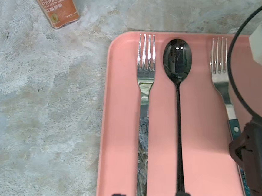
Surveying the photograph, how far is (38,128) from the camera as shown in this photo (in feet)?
0.846

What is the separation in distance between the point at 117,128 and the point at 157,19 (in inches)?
6.48

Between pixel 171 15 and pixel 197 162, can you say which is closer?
pixel 197 162

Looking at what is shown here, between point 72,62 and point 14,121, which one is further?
point 72,62

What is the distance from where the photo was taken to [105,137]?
0.817ft

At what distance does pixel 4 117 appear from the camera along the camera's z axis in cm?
26.4

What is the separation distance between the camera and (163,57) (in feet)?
0.880

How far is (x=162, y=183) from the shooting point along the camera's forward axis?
231 mm

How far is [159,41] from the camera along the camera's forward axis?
284 millimetres

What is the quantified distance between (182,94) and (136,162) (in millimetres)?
99

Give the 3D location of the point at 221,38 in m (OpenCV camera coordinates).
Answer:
(0.134, -0.082, 0.283)

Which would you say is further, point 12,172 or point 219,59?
point 219,59

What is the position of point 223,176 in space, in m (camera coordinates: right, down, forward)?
(0.107, 0.085, 0.230)

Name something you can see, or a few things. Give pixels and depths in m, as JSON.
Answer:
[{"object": "grey-handled fork", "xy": [144, 98], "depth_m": 0.260}]

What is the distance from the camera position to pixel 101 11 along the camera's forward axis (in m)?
0.309

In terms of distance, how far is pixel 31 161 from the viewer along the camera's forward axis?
9.72 inches

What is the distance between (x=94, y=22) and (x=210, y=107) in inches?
7.91

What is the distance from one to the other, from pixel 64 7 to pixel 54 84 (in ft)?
0.313
